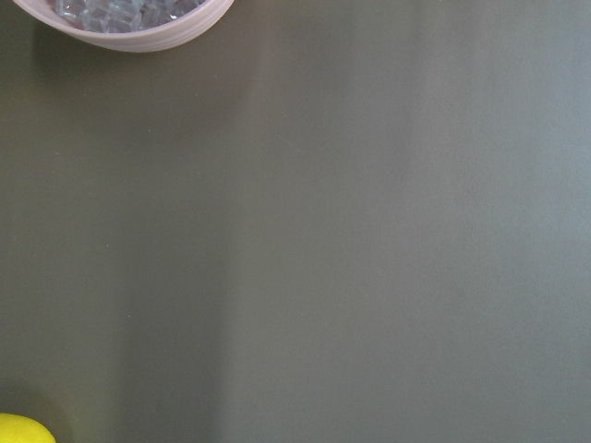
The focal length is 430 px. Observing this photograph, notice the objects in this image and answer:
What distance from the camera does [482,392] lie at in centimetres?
37.5

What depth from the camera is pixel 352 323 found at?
14.79 inches

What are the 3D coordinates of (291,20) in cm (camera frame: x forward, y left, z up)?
(38.3, 0.5, 17.9)

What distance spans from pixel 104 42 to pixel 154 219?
0.146m

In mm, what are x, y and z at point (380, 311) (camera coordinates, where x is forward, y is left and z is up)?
(376, -74, -81)

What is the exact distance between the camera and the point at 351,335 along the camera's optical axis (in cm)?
37.5

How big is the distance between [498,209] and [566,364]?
150 millimetres

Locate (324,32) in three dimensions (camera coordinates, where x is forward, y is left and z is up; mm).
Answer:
(382, -25, 168)

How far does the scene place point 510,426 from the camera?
37.4 cm

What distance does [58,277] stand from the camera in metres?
0.375

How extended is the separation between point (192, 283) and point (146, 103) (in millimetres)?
165

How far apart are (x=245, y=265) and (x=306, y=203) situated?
7.7 centimetres

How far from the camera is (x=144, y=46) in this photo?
31.6cm

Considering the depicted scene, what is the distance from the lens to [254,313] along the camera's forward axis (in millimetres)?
375

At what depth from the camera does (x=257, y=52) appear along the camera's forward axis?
15.02 inches

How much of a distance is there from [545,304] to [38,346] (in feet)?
1.470

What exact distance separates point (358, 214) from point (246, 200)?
0.330 feet

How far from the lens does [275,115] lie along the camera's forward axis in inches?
14.97
